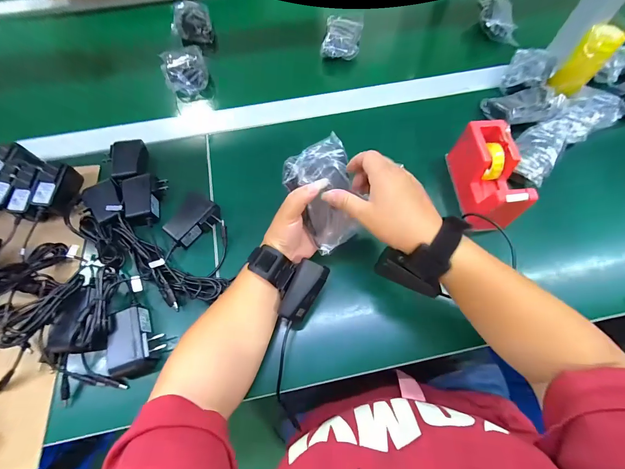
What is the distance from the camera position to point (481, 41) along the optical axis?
25.23 inches

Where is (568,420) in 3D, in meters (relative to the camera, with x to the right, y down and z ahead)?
(0.188, 0.137, 0.225)

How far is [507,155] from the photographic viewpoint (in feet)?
1.25

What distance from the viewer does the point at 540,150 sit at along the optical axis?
429mm

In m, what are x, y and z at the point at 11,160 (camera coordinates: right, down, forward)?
(-0.429, -0.106, 0.416)

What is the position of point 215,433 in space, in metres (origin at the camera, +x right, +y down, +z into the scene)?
(-0.086, 0.175, 0.262)

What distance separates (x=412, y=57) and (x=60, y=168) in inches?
37.63

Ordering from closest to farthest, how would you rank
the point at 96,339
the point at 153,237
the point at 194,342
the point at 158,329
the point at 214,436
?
1. the point at 214,436
2. the point at 194,342
3. the point at 96,339
4. the point at 158,329
5. the point at 153,237

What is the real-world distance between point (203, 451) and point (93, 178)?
1.428ft

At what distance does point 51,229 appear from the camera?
42.3cm

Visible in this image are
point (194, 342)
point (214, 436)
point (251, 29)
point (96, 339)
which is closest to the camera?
point (214, 436)

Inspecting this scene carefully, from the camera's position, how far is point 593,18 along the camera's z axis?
0.48m

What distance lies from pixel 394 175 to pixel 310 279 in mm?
139

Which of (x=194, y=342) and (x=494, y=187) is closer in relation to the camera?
(x=194, y=342)

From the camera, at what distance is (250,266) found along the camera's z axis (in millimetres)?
339

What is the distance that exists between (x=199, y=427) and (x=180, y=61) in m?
0.59

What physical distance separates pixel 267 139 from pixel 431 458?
1.429ft

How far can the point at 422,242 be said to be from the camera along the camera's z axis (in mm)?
278

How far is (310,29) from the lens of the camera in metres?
0.77

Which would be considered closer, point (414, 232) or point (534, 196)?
point (414, 232)

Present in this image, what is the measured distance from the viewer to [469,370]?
0.44m

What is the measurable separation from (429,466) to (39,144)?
672 mm

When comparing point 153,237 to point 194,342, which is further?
point 153,237
